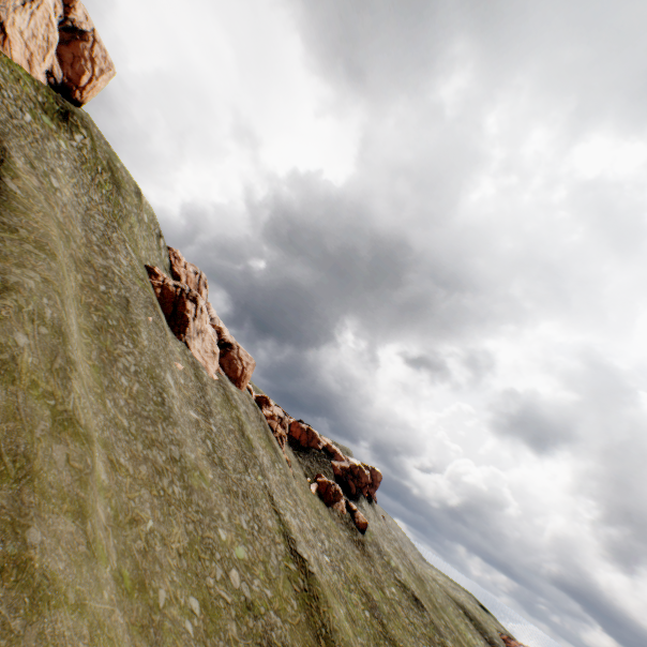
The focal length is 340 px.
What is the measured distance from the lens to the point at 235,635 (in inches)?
919

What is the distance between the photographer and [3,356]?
43.7 ft

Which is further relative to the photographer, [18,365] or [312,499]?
[312,499]

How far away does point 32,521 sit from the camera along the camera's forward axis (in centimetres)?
1176

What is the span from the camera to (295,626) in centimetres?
2956

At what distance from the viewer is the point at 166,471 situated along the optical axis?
26.2 m

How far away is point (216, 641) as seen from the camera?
71.0 feet

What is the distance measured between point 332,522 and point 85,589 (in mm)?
54126

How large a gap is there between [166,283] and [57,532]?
39.6 m

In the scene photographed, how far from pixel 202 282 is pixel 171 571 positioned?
61.3 metres

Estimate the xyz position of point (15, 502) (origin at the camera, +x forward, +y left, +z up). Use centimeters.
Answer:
(1168, 1041, -603)

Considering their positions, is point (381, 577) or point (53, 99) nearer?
point (53, 99)

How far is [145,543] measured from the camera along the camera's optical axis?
796 inches

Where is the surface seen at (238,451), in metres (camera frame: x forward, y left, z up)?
(41.18, 10.23, -15.20)

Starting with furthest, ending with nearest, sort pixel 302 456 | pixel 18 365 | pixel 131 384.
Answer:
pixel 302 456, pixel 131 384, pixel 18 365

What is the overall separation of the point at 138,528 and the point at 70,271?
1900cm

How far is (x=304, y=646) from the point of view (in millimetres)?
28771

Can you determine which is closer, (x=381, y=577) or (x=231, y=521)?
(x=231, y=521)

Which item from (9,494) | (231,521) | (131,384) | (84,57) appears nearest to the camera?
(9,494)

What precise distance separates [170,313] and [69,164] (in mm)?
20151

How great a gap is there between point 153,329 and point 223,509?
64.9 ft

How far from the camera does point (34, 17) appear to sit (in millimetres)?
36215

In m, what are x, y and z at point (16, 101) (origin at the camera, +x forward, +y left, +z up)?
(33.01, 30.12, 21.80)
